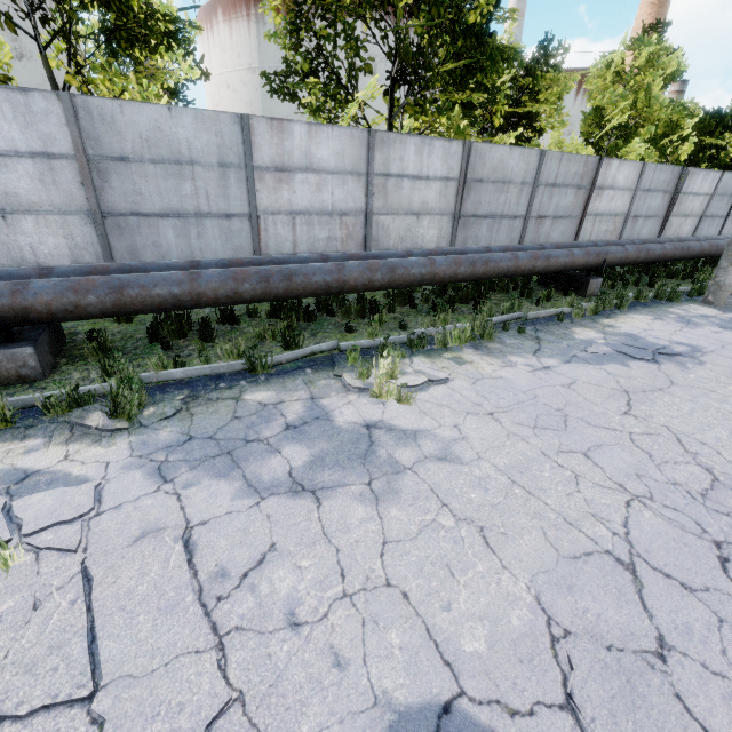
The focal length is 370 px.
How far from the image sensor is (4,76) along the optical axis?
30.5 ft

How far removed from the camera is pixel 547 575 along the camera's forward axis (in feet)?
8.99

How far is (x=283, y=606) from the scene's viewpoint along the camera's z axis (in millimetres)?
2467

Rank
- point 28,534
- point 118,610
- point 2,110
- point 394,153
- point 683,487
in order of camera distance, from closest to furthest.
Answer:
point 118,610 < point 28,534 < point 683,487 < point 2,110 < point 394,153

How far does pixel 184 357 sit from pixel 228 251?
3.42 meters

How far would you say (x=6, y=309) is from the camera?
451 cm

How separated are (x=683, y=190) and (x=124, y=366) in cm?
2077

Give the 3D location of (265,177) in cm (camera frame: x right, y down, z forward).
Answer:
(-218, -410, 797)

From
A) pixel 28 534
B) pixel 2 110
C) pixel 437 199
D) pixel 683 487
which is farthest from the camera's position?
pixel 437 199

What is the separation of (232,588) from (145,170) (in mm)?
7608

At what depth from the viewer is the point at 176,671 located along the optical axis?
6.85 ft

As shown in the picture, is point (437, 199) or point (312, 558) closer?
point (312, 558)

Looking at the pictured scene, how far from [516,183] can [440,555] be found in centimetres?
1152

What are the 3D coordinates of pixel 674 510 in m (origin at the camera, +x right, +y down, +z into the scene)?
(2.83, 1.33, 3.36)

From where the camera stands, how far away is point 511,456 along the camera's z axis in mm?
3953

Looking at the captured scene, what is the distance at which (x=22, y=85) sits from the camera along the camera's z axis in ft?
172

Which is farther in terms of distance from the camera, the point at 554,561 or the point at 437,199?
the point at 437,199

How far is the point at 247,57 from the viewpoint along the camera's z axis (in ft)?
210

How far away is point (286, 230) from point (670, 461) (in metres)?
8.15

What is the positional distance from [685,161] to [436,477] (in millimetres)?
27168

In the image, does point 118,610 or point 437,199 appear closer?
point 118,610

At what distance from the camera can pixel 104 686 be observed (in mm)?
2016

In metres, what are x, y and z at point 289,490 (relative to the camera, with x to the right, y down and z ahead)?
(-0.71, 1.15, 3.40)
